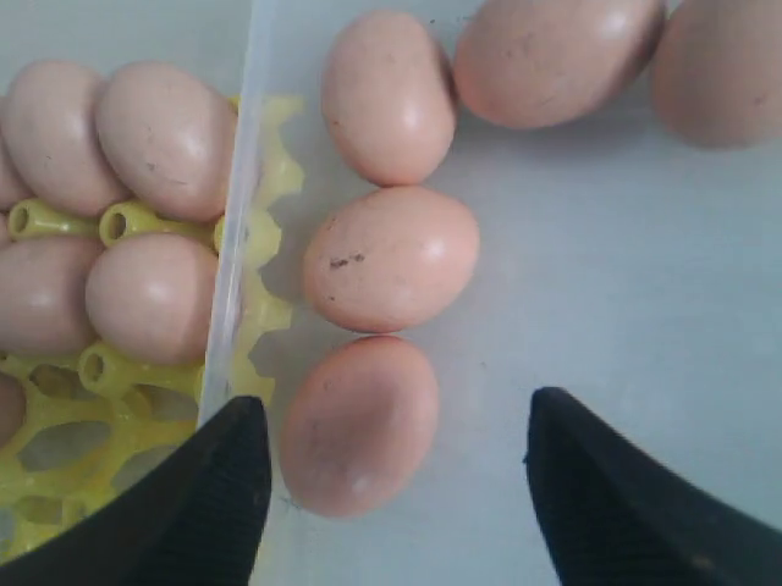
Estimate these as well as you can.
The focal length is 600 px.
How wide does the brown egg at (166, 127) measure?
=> approximately 3.9 cm
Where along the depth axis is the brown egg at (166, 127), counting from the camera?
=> approximately 17.9 cm
